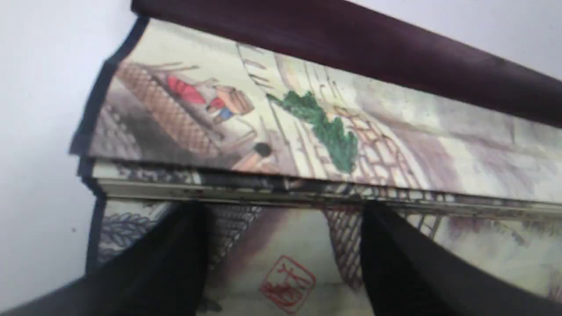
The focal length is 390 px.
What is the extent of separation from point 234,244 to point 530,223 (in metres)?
0.117

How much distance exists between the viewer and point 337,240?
0.416ft

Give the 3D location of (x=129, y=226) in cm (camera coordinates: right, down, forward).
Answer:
(-4.0, 2.5, 10.7)

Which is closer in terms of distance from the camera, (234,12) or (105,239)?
(105,239)

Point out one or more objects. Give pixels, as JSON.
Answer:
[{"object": "pleats", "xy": [307, 131]}]

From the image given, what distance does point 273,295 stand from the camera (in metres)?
0.124

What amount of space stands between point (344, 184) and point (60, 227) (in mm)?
86

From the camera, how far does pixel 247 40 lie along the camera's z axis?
0.142 metres

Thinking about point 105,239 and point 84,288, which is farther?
point 105,239

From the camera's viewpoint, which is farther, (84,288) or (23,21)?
(23,21)

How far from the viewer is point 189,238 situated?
10.3cm

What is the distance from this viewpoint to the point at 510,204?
145mm

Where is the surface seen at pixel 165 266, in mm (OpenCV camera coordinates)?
(-24, 29, 86)

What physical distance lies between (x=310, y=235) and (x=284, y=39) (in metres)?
0.071

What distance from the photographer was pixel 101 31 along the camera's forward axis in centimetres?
12.9

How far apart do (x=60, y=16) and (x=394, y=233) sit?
0.120 metres

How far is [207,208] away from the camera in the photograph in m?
0.117

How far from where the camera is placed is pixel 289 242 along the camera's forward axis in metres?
0.123
